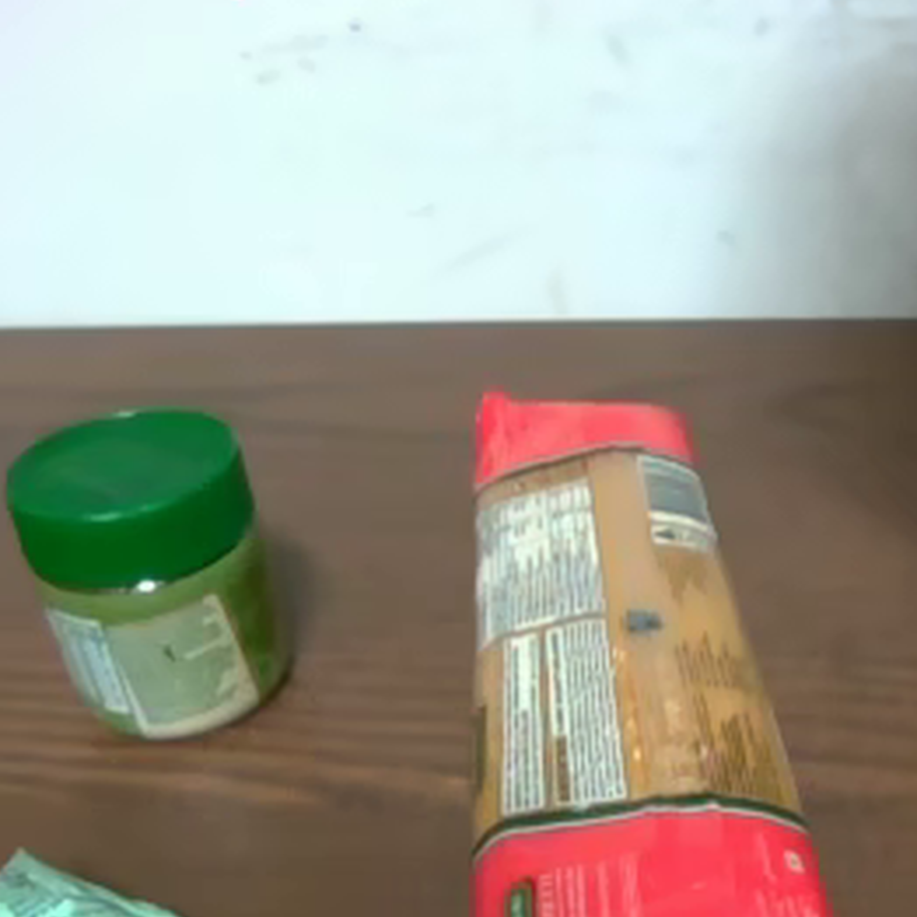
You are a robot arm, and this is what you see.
Prompt: What's the overall length of the green-lidded jar at pixel (x=124, y=491)?
Response: 9.8 cm

Prompt: Any idea how wide the green-lidded jar at pixel (x=124, y=491) is?
Response: 6.1 cm

Prompt: Give me the range from the camera to the green-lidded jar at pixel (x=124, y=491).
Response: 31.6 cm

